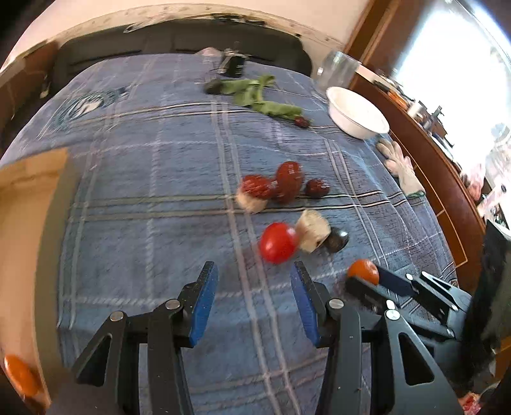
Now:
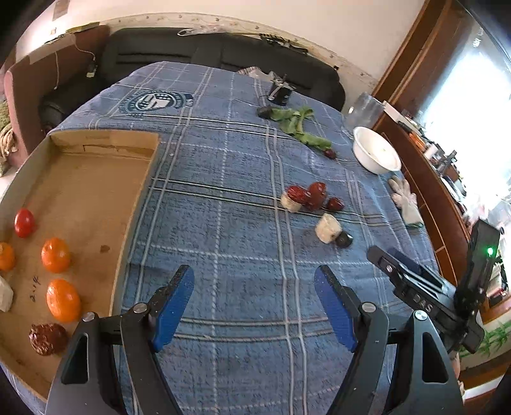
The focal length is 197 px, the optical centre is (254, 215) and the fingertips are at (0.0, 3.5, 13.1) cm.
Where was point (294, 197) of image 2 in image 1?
[254, 192]
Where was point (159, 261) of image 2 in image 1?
[86, 321]
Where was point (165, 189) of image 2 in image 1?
[85, 217]
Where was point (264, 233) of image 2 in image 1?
[215, 254]
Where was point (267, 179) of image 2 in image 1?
[215, 170]
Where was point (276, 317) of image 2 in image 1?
[250, 372]
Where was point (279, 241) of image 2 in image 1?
[240, 262]
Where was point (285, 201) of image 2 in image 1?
[243, 199]
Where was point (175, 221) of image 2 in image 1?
[96, 262]
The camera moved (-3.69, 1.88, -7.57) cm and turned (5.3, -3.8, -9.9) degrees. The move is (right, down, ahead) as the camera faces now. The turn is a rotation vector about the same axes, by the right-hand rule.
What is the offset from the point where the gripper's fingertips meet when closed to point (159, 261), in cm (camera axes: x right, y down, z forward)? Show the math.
Match in image 1: (86, 321)
Lens distortion: too large to triangulate
Estimated depth ≈ 16.4 cm
Right of the camera ≈ -8.9 cm
Down from the camera ≈ 4.4 cm
Offset = (right, down, depth) - fingertips = (-8.9, 4.4, 16.4) - (0.0, 3.5, 13.1) = (-8.9, 0.9, 3.3) cm
Between the fingers? no
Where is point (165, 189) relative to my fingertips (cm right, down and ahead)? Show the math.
Match in image 1: (85, 217)
Lens distortion: too large to triangulate
Estimated depth ≈ 21.1 cm
Right of the camera ≈ -10.4 cm
Down from the camera ≈ -3.0 cm
Offset = (right, down, depth) - fingertips = (-10.4, -3.0, 21.1) - (0.0, 3.5, 13.1) = (-10.4, -6.5, 8.0) cm
Between the fingers? no
